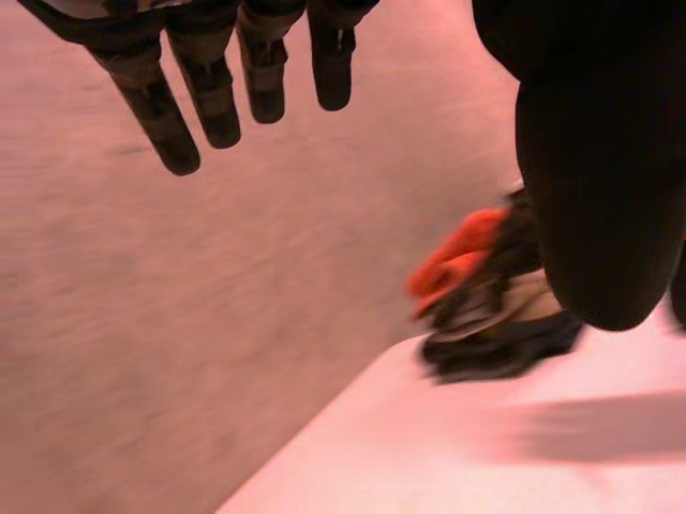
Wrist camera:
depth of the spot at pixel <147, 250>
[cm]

67.1 cm

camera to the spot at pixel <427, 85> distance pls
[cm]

154.3 cm

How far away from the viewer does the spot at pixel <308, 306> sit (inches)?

33.4 in

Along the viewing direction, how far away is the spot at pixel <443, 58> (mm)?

1729 mm

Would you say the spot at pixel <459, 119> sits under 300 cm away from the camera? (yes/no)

yes

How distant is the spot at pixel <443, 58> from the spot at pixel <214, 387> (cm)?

160.6 cm

